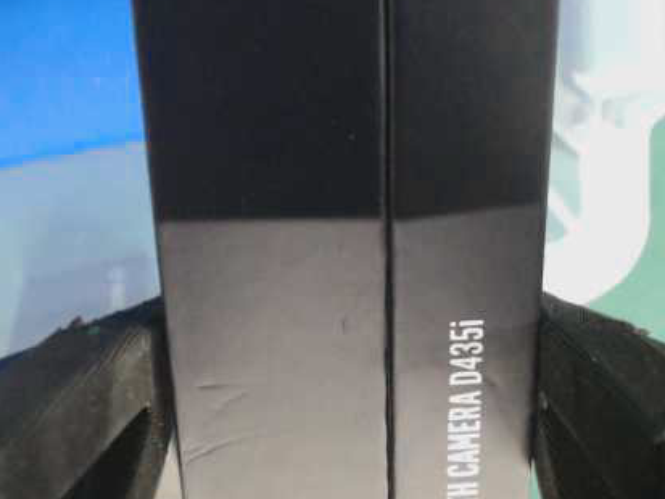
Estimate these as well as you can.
Guess how far the point at [214, 153] is from the lens. Use centimetres.
Answer: Roughly 13.8 cm.
In this picture, how far from the camera is the box at [350, 219] in centimetres?
Answer: Roughly 14.2 cm.
Estimate the camera's range to the point at [516, 255]. Use centimetres.
Answer: Roughly 14.5 cm.
Please verify whether the lens is less than 73 cm from the point at [47, 105]. (Y/N)
Answer: Y.
What depth would a depth sensor at the camera report for the point at [18, 364] in centimetres?
Answer: Roughly 12.7 cm.
Tell me which of the point at [70, 264] and the point at [459, 469] is more distant from the lens.
Answer: The point at [70, 264].
How far from the camera would you say the point at [202, 346] is in centimetres?
Answer: Roughly 14.8 cm.
Between the point at [516, 255] and the box at [350, 219], what's the distance in centimetres?
Answer: Roughly 2.4 cm.
